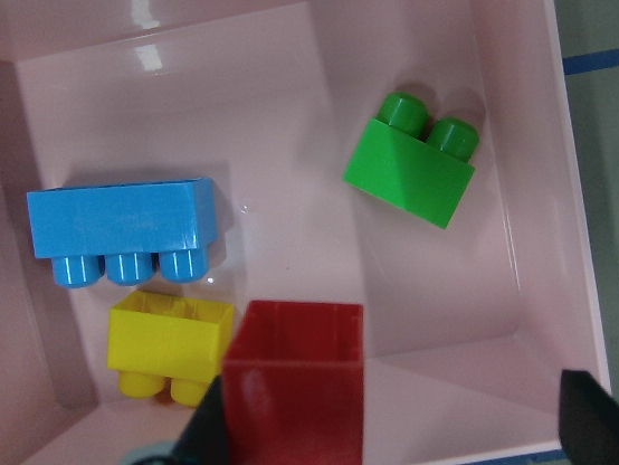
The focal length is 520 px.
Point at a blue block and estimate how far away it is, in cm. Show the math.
Pixel: (113, 227)
Edge pixels: (119, 185), (126, 284)
Apparent span = √((126 − 119)² + (284 − 185)²) = 99 px
True span ≈ 5.6 cm
Distance = focal length × true span ÷ apparent span = 520 × 5.6 ÷ 99 = 29.4 cm
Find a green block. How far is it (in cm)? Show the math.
Pixel: (422, 177)
Edge pixels: (364, 132), (467, 182)
Apparent span = √((467 − 364)² + (182 − 132)²) = 114 px
True span ≈ 6.1 cm
Distance = focal length × true span ÷ apparent span = 520 × 6.1 ÷ 114 = 27.8 cm
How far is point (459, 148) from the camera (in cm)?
28.0
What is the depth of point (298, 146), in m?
0.309
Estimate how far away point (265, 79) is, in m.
0.305
